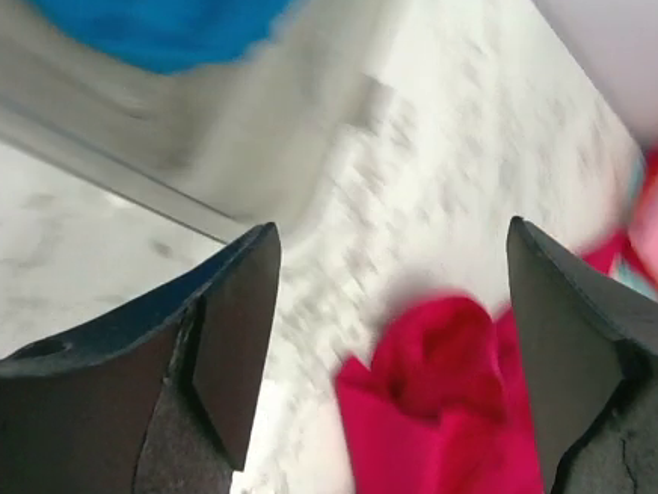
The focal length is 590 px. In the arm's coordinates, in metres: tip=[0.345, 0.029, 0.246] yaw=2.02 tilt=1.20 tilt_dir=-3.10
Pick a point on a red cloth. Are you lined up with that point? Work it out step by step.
Red cloth: at (438, 426)
Spot straight below the gripper: (79, 247)
Offset right in the picture ≈ 0.234 m
Offset up in the picture ≈ -0.129 m
Picture right, in the arm's axes = (cos(yaw), sin(yaw)) = (cos(2.02), sin(2.02)) = (-0.434, 0.901)
Picture up, in the arm's axes = (-sin(yaw), cos(yaw)) = (-0.901, -0.434)
Move = offset right * picture right + offset up * picture up = 0.234 * (-0.434, 0.901) + (-0.129) * (-0.901, -0.434) = (0.015, 0.267) m
Target = tip + move = (0.345, 0.029) + (0.015, 0.267) = (0.360, 0.296) m
Length of the move = sqrt(0.015^2 + 0.267^2) = 0.267 m
Lined up (within 0.02 m)? 0.267 >= 0.02, so no
